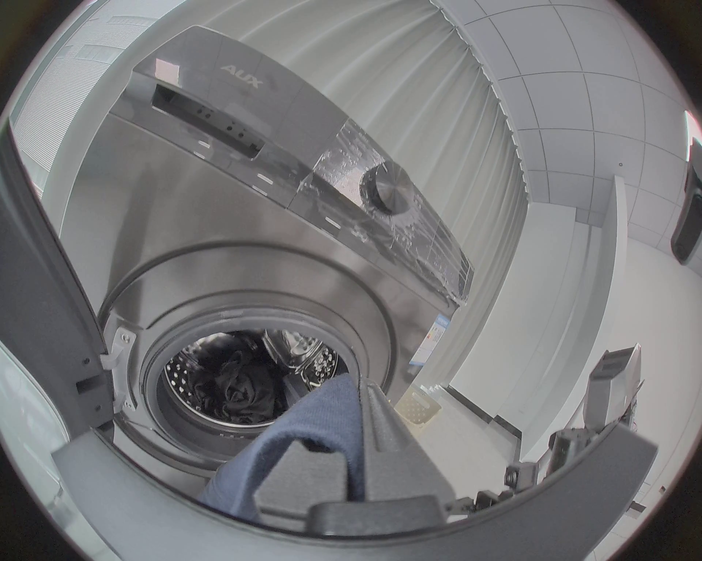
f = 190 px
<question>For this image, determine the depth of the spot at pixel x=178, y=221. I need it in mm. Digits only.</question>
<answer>118</answer>
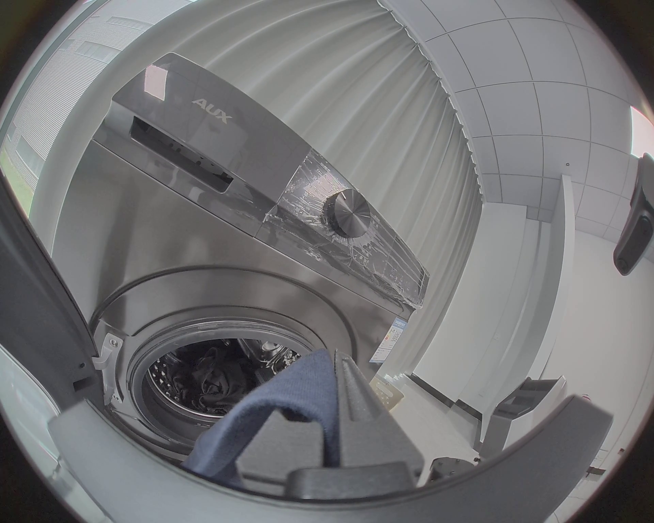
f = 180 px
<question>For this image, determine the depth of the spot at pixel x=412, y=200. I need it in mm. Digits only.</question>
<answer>1089</answer>
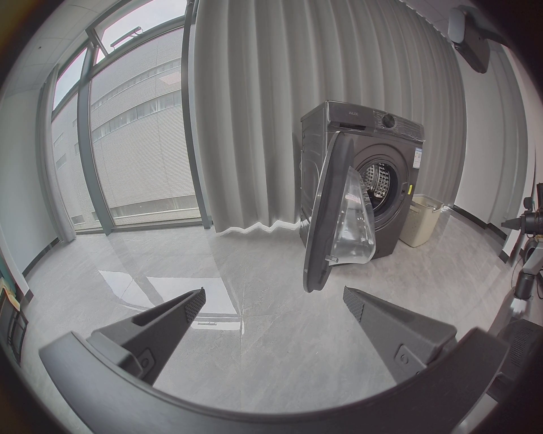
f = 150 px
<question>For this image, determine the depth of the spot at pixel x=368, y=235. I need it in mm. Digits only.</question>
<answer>281</answer>
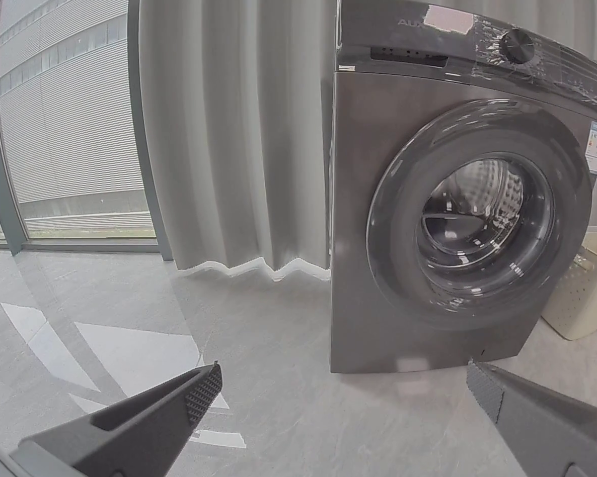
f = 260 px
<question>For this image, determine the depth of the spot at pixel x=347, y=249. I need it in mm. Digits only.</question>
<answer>473</answer>
